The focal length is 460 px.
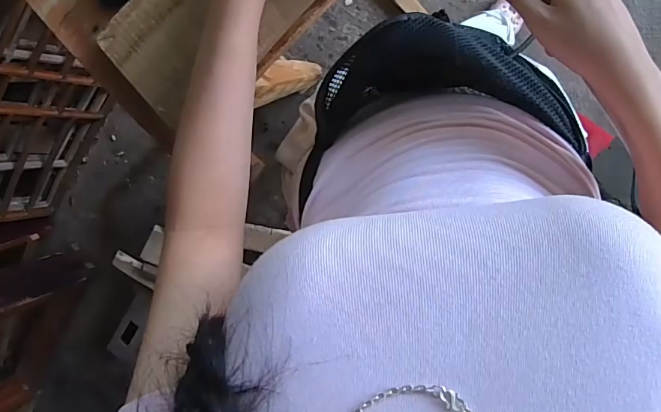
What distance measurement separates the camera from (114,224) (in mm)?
1418

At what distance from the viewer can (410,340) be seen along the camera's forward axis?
17.5 centimetres

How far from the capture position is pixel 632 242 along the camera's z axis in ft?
0.54

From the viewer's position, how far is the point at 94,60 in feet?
1.23

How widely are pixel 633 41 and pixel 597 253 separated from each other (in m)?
0.16

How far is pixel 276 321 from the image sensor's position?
7.62 inches

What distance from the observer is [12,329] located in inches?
61.45

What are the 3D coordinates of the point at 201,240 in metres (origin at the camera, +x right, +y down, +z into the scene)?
(-0.097, 0.026, 0.336)

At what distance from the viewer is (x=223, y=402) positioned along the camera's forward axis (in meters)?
0.17

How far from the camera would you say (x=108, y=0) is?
33.9 centimetres

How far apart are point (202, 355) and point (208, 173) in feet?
0.55

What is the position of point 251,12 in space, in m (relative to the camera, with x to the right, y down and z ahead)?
(-0.058, -0.137, 0.304)

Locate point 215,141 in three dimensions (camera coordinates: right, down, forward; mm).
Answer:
(-85, -47, 331)

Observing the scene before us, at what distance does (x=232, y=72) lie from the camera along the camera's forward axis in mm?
318
